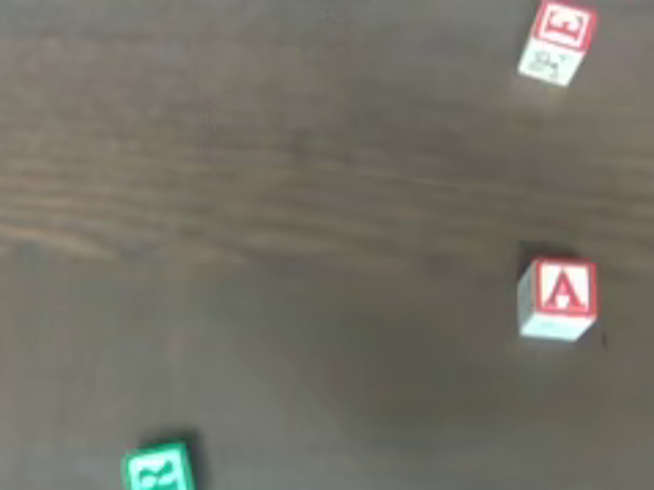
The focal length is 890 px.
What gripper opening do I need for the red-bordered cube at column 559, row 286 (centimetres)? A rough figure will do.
Approx. 4cm.

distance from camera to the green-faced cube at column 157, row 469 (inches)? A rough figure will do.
Approx. 16in.

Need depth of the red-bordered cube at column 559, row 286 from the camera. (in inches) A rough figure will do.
Approx. 17in.

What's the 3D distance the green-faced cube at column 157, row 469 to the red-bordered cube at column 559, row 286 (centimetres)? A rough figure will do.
Approx. 21cm.

